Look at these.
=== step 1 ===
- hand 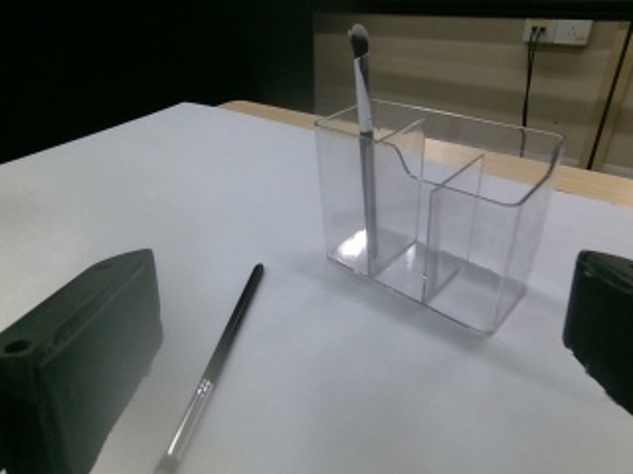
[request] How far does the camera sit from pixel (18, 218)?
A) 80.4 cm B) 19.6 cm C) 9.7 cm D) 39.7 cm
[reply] D
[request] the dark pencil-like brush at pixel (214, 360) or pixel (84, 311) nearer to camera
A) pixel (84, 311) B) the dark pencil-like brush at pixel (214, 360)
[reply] A
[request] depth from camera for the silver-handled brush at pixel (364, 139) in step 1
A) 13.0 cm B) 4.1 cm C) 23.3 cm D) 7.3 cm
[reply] C
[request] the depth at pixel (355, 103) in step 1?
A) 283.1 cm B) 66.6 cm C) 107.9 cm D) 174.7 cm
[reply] D
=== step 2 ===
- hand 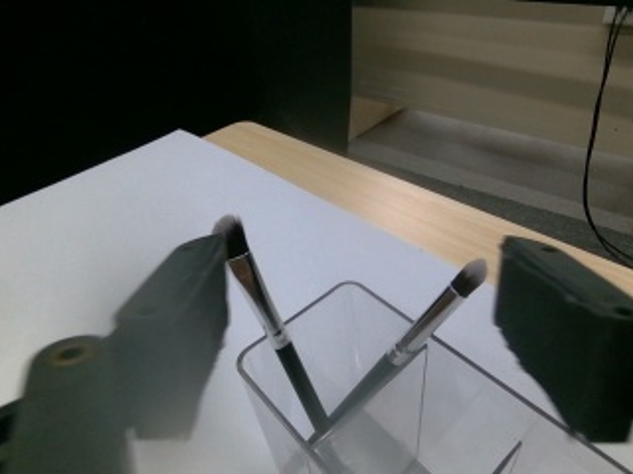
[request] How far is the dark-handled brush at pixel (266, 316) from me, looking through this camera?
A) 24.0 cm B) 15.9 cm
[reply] B
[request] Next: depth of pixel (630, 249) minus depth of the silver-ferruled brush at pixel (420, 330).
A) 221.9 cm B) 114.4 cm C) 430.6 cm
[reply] B
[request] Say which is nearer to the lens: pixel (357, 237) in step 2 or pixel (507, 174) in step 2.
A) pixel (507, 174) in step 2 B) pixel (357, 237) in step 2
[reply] B
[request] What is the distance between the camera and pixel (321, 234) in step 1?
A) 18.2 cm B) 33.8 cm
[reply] B
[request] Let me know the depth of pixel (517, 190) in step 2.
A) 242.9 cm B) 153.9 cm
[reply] B
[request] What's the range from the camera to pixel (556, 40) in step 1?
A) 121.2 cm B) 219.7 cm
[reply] A
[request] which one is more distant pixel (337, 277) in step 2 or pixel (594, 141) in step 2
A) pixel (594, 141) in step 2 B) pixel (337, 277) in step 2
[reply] A
